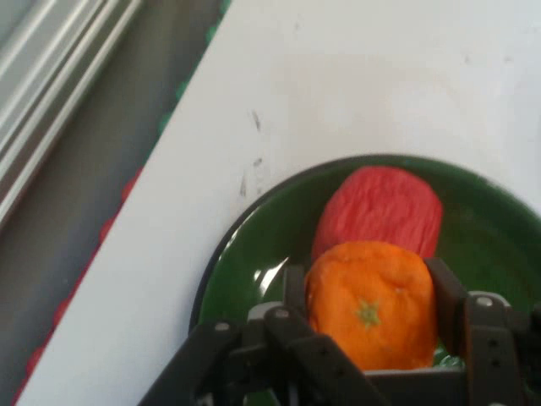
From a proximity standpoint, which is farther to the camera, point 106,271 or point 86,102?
point 86,102

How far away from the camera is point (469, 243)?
0.313 m

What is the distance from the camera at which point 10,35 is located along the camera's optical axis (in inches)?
15.31

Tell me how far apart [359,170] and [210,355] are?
18.4cm

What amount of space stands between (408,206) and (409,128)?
10.8cm

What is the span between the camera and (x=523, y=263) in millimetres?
299

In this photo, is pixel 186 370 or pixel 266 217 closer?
pixel 186 370

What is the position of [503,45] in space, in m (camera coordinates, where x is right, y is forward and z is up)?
(0.170, 0.379, 0.116)

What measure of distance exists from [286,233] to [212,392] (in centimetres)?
20.0

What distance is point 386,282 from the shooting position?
163mm

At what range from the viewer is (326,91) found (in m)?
0.371

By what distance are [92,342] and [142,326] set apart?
3.0 centimetres

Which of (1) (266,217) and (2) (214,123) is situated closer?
(1) (266,217)

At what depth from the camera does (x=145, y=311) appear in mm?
314

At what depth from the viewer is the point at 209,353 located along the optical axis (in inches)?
4.67

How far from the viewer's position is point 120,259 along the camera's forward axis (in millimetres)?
328

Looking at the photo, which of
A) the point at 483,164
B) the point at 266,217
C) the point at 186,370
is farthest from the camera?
the point at 483,164

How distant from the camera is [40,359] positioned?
307mm

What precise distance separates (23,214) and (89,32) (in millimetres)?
145

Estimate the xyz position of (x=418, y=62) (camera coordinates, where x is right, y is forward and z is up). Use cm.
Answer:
(10.8, 37.7, 10.3)

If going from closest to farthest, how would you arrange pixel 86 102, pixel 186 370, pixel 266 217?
pixel 186 370
pixel 266 217
pixel 86 102

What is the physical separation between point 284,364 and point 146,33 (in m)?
0.363

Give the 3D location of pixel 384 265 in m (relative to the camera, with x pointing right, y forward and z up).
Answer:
(0.037, 0.167, -0.020)
